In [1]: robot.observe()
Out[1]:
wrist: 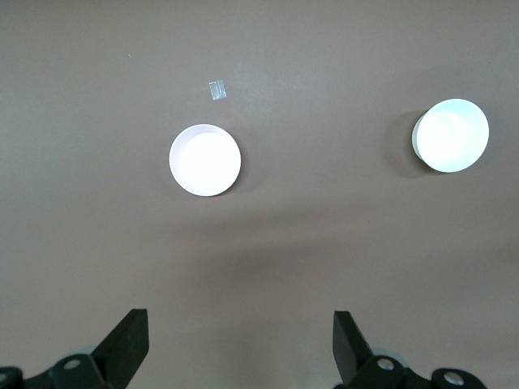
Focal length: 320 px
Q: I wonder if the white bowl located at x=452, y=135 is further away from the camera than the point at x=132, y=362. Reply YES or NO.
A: YES
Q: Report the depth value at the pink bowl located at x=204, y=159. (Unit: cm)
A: About 56.3 cm
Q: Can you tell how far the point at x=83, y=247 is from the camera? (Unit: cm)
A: About 60.0 cm
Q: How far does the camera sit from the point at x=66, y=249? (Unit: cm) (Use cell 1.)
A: About 60.1 cm
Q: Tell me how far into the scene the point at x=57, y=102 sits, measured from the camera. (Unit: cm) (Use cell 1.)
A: About 54.6 cm
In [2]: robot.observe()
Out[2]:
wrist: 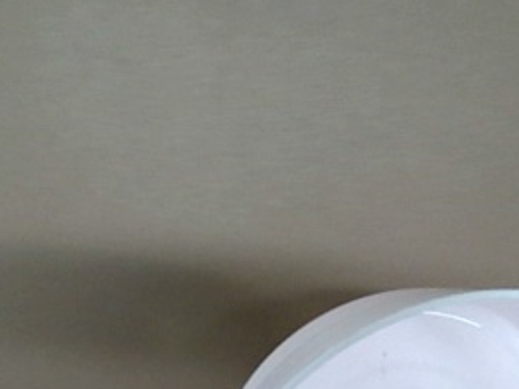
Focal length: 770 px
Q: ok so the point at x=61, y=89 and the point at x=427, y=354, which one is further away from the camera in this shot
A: The point at x=61, y=89
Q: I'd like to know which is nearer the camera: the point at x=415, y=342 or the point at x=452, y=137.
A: The point at x=415, y=342
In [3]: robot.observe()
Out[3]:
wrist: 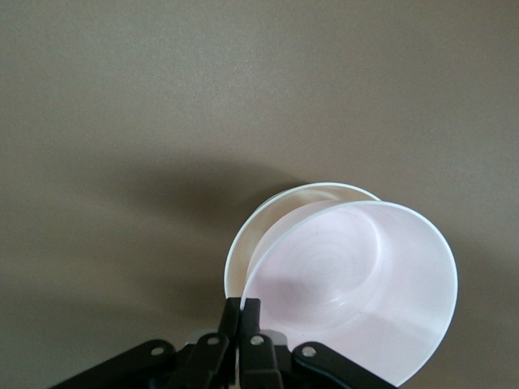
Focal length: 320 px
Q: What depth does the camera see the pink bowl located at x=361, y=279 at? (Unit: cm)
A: About 21.1 cm
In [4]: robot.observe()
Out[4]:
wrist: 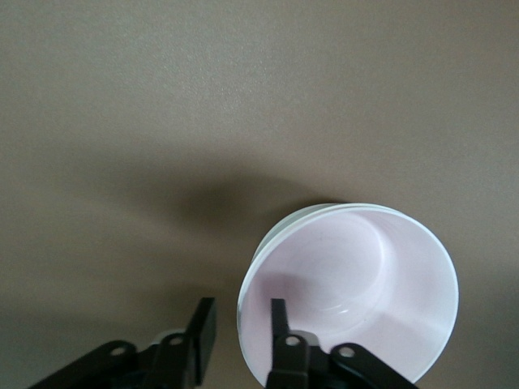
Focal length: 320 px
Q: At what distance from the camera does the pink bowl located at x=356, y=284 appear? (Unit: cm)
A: About 19.8 cm
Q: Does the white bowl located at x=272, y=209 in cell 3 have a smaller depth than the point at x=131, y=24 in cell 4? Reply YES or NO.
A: NO
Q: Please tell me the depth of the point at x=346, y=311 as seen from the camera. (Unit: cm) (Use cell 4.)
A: About 20.1 cm
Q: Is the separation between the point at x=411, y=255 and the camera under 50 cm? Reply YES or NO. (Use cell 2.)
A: YES
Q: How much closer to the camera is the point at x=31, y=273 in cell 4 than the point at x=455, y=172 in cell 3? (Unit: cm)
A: 5.1 cm
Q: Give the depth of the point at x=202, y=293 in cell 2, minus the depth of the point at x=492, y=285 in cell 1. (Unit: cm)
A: -34.8 cm
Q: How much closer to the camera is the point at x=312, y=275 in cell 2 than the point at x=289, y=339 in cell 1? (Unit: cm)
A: 38.1 cm
